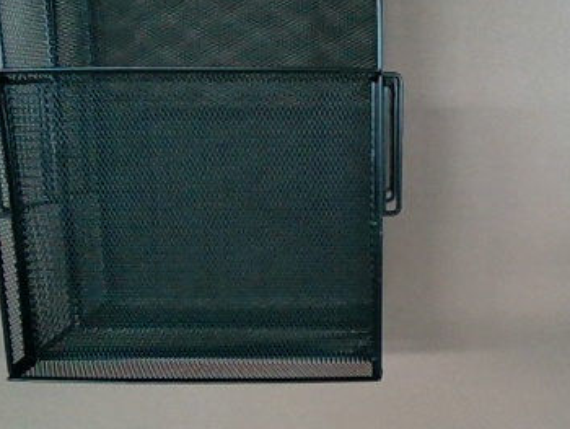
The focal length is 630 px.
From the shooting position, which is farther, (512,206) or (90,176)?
(90,176)

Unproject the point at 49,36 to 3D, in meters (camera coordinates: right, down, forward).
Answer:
(-0.168, -0.129, 0.487)

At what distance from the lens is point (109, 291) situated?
0.57 m

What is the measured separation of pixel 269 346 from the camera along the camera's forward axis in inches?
18.16

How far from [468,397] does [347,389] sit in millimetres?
109

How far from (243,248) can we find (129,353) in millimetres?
141

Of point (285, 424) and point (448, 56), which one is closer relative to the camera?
point (448, 56)

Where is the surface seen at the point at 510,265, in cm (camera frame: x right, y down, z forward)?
(19.6, 4.4, 52.6)

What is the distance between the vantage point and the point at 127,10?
21.16 inches

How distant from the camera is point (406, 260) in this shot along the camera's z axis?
538 millimetres

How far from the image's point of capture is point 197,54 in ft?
1.75

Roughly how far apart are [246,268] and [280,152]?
10.4 cm

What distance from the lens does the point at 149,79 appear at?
426 mm

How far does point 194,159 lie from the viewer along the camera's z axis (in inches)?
21.46

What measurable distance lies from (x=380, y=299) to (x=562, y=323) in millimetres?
215

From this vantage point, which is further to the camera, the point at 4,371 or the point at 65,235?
the point at 4,371

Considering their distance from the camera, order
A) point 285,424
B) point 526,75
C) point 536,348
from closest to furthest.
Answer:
point 526,75 < point 536,348 < point 285,424

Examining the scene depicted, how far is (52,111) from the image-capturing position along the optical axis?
0.48 m

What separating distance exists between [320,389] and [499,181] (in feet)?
0.80

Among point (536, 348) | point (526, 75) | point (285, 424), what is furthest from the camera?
point (285, 424)

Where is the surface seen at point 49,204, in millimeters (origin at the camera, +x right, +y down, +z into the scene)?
(-168, -7, 486)

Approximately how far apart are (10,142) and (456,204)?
1.103ft

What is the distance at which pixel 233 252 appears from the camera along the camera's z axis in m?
0.55
